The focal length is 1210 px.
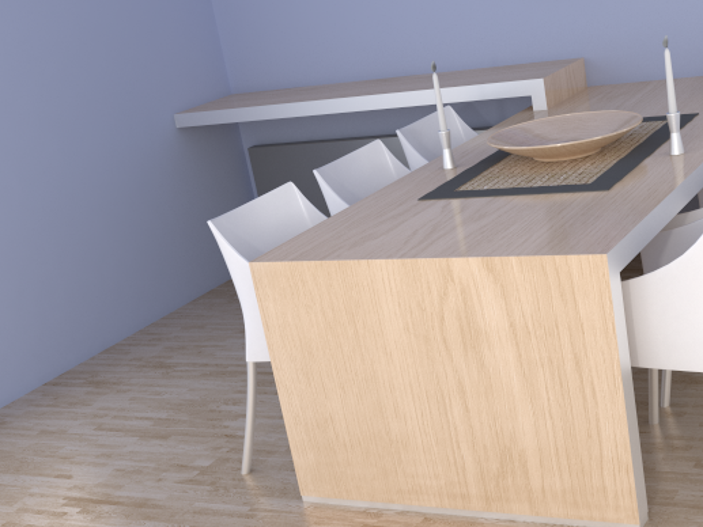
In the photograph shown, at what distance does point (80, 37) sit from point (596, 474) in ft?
10.4

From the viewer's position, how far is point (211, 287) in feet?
19.1

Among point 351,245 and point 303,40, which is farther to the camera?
point 303,40

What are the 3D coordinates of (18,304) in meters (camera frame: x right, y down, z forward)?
(-1.30, 0.17, 4.81)

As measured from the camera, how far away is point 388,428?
3179 mm

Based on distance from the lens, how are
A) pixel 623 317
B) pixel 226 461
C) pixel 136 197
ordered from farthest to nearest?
pixel 136 197
pixel 226 461
pixel 623 317

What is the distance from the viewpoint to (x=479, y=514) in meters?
3.12

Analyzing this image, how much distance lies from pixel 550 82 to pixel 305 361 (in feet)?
6.49

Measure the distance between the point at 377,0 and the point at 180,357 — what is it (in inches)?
71.8

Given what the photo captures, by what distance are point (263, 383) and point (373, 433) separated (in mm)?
1274

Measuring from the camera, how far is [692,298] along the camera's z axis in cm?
280

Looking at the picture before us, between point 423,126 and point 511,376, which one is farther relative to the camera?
point 423,126

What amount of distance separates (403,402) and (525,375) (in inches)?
14.6

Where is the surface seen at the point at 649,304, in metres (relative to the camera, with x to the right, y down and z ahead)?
(0.72, 0.10, 2.86)

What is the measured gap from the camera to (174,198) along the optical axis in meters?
5.62

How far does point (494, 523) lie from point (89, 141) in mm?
2806

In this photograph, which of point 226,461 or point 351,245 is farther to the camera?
point 226,461

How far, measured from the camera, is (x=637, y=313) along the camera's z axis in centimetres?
288

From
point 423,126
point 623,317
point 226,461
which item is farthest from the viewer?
point 423,126

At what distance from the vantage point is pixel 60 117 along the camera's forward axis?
16.5 ft

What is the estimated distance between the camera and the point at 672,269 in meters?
2.81

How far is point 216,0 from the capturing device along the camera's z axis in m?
5.87

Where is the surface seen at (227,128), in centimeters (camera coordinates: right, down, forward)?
(-60, -65, 596)
